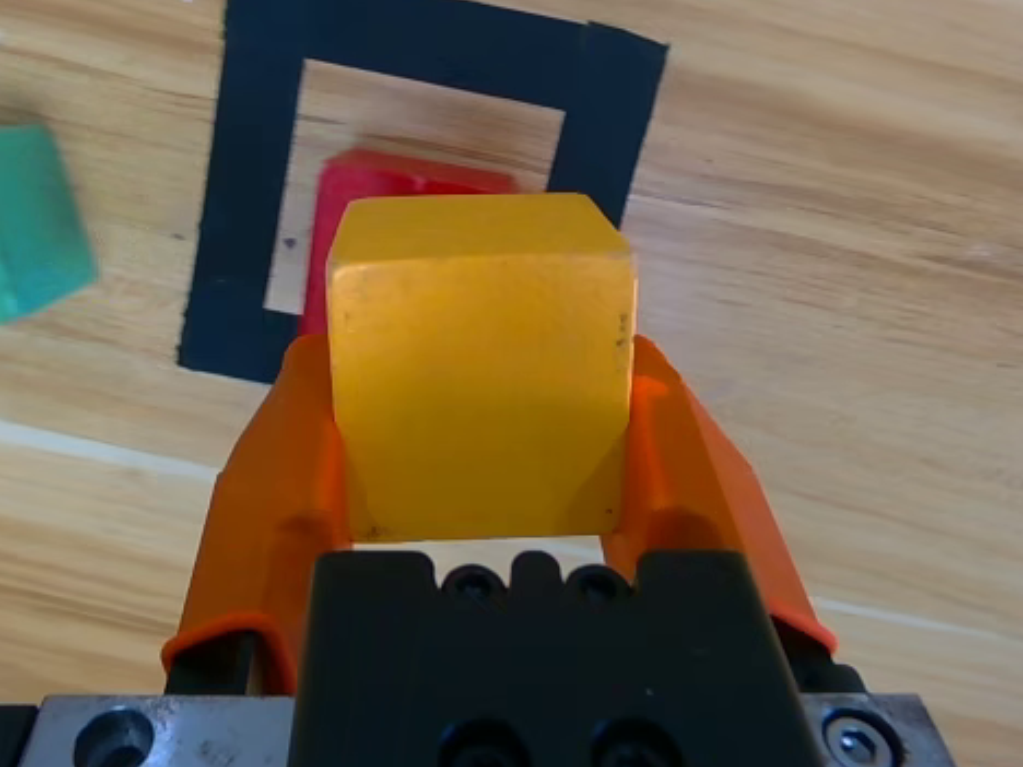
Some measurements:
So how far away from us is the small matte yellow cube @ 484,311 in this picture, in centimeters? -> Approx. 10.7 cm.
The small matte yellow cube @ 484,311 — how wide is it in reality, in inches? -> Approx. 1.5 in.
